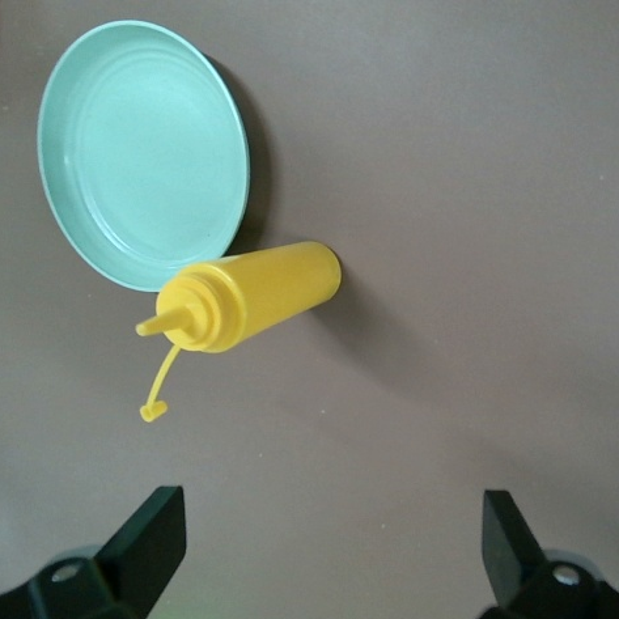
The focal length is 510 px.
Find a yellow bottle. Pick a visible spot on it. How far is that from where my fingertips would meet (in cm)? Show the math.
Where the fingertips would meet: pixel (339, 500), depth ≈ 16.4 cm
Yellow bottle: pixel (219, 301), depth ≈ 24.2 cm
Forward = object depth − fingertip depth = 24.2 − 16.4 = 7.8 cm
Right of the fingertips ≈ -6.2 cm
Down from the fingertips ≈ -6.7 cm
Distance = √(forward² + right² + down²) = √(7.8² + (-6.2)² + (-6.7)²) = 12.0 cm
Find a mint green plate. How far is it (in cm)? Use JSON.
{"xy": [143, 157], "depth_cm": 40.6}
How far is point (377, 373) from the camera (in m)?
0.386
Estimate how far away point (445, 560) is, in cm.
40.5
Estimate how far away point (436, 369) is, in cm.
36.9
